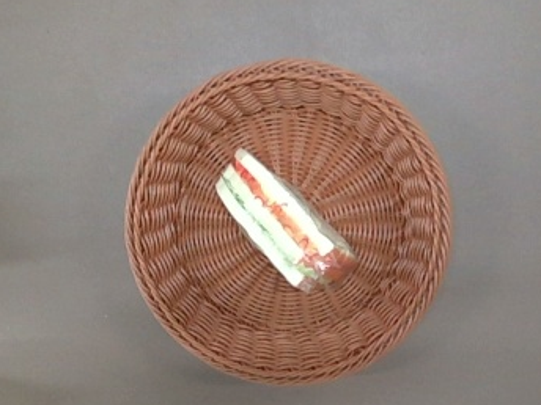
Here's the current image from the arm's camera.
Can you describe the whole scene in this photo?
A round, reddish-brown woven basket sits on a plain grey surface, seen from above. Inside it is a single wrapped sandwich with white bread and red and green fillings. Nothing else is plainly visible around the basket.

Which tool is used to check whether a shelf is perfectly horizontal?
A spirit level

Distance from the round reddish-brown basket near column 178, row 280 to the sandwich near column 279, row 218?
14.3cm

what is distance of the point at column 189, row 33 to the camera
59.5cm

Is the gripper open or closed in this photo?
The gripper isn't visible in the photo, so its state can't be told.

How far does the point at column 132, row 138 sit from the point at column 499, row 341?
41.6cm

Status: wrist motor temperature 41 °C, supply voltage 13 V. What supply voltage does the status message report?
13 V

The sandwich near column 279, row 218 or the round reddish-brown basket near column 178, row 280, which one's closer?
the sandwich

